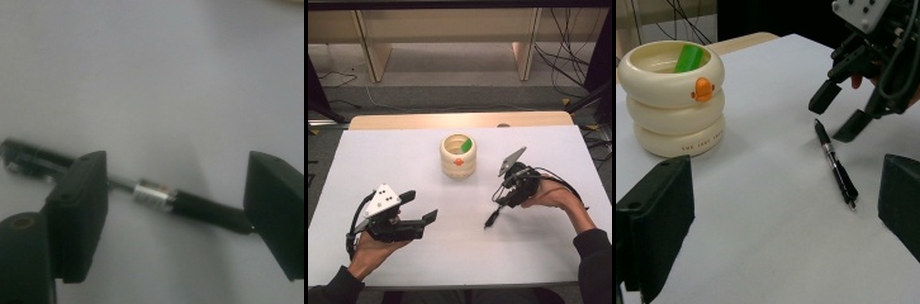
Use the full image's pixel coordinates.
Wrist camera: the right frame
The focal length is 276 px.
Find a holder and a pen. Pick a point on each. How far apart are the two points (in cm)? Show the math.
Holder: pixel (673, 95), depth: about 24.5 cm
Pen: pixel (836, 166), depth: about 30.4 cm
Gap across the image: about 17.4 cm
Depth gap = 30.4 - 24.5 = 5.9 cm
Total distance = sqrt(gap across the image^2 + depth gap^2) = sqrt(17.4^2 + 5.9^2) = 18.4 cm
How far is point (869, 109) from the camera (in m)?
0.266
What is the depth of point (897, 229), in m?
0.088
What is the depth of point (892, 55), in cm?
24.8
